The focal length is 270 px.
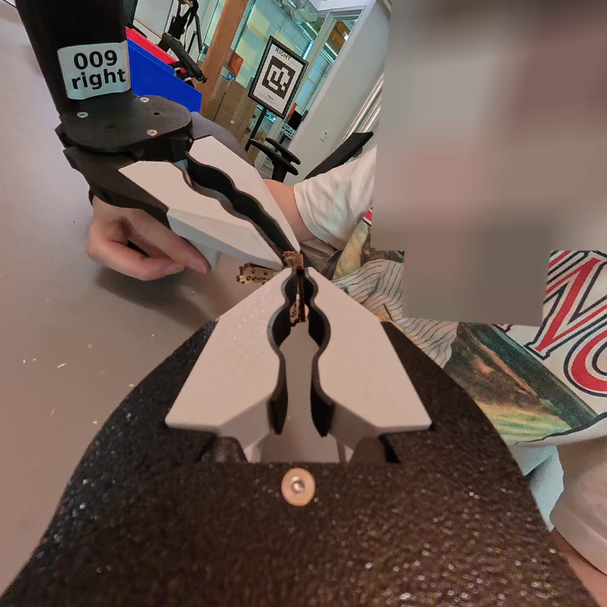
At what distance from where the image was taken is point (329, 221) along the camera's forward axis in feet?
1.382

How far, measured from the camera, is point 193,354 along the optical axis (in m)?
0.083

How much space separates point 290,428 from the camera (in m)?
0.191

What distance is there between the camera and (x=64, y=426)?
0.121 meters

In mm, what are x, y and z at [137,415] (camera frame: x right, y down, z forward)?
(-40, 27, 66)

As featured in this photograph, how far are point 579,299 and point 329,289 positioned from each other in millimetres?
237

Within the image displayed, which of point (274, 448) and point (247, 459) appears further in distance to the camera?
point (274, 448)

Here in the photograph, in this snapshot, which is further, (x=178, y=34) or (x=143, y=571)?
(x=178, y=34)

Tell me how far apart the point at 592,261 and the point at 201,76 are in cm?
114.5

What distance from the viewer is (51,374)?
0.437 ft

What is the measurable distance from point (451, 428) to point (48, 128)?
1.542 feet

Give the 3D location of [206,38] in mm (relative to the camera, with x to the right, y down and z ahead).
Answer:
(-1466, -3978, 4013)

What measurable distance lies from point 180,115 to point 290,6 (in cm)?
678.4

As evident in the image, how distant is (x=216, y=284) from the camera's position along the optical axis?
26.8 centimetres

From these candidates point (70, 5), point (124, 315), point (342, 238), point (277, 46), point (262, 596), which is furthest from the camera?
point (277, 46)

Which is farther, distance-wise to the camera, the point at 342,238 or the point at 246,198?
the point at 342,238

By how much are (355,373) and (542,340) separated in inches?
9.71

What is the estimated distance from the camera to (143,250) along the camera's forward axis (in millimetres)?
196

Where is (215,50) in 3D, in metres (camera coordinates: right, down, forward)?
(-0.989, -2.827, 2.993)

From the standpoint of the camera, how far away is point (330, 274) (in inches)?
16.40

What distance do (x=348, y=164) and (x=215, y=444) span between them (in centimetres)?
42.9

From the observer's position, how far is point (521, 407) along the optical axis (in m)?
0.238

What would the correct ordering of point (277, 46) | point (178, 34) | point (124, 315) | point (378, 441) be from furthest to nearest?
point (178, 34) > point (277, 46) > point (124, 315) > point (378, 441)
